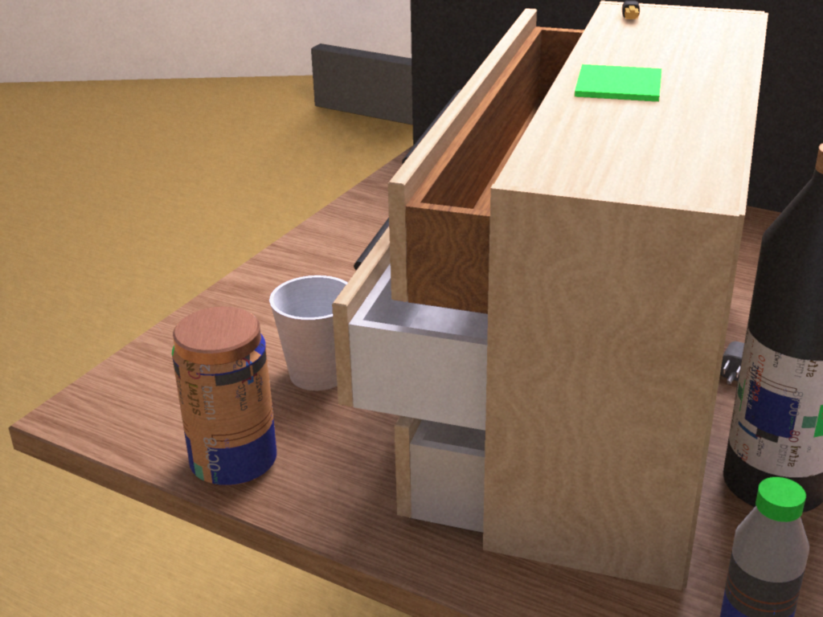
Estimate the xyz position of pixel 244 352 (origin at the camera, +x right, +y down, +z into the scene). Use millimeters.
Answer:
(-138, 36, 892)

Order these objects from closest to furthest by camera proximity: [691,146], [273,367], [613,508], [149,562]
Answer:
[691,146] → [613,508] → [273,367] → [149,562]

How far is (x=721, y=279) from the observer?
696 mm

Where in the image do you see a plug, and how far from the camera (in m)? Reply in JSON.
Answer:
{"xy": [631, 10], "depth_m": 1.021}

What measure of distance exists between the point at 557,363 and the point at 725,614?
21.6 cm

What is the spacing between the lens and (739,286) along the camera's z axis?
1.24 m

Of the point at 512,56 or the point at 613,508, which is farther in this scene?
the point at 512,56

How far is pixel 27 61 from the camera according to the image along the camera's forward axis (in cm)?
384.0

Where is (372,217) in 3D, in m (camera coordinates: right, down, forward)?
(-0.051, -0.119, 1.407)

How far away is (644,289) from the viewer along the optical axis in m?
0.72

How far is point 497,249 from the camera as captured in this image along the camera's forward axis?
0.73 meters

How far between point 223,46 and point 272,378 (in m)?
2.96

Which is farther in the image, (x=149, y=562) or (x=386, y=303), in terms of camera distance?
(x=149, y=562)

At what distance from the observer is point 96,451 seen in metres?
1.00

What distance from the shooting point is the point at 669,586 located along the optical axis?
0.84 m

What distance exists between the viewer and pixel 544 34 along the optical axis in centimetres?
110.6

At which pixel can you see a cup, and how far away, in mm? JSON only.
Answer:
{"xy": [305, 333], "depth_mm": 1030}

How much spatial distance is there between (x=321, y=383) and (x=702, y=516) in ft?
1.26

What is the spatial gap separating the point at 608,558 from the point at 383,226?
369 millimetres
